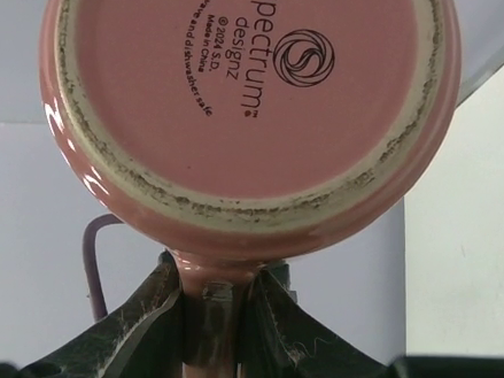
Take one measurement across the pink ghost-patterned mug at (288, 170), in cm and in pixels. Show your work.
Actual size: about 6.8 cm
Opposite edges: (74, 170), (423, 170)
Size in the image = 423 - 74 = 349 px
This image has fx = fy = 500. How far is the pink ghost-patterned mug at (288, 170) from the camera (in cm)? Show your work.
Depth = focal length * actual size / size in the image = 500 * 6.8 / 349 = 9.7 cm
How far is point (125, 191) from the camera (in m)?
0.094
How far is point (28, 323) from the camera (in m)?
0.794
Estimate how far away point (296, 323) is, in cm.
9.6
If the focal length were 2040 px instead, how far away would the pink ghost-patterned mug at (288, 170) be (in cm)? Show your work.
Depth = focal length * actual size / size in the image = 2040 * 6.8 / 349 = 39.7 cm
